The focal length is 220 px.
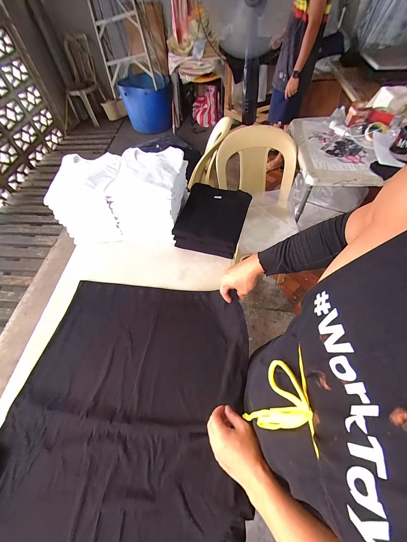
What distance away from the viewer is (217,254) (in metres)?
0.78

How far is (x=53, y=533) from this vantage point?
437 mm

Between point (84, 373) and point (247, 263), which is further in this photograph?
point (84, 373)

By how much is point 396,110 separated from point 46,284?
8.572 feet

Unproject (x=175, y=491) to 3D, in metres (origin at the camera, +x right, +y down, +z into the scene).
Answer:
(-0.059, 0.461, 0.464)

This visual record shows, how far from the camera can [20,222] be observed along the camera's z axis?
2.27m

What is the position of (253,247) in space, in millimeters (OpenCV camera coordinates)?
(275, -131, 1205)

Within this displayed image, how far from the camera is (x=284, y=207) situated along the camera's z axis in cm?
134.6

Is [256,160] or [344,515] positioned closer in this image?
[344,515]

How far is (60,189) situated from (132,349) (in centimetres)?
54.1

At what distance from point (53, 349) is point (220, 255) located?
58.3 centimetres

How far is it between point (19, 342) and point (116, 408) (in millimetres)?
1399

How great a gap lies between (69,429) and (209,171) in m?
1.51

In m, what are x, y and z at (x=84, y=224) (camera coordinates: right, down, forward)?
(-0.420, -0.165, 0.780)

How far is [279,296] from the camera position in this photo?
1.54 meters

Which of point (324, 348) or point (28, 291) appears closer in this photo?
point (324, 348)

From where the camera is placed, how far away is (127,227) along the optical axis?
2.598 feet

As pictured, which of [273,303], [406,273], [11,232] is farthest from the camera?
[11,232]

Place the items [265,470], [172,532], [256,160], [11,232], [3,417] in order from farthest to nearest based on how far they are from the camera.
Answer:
[11,232], [256,160], [3,417], [172,532], [265,470]

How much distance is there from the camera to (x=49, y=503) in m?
0.46

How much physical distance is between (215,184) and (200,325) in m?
1.35

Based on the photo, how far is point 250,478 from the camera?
0.36 m

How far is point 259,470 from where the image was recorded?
36.3 centimetres
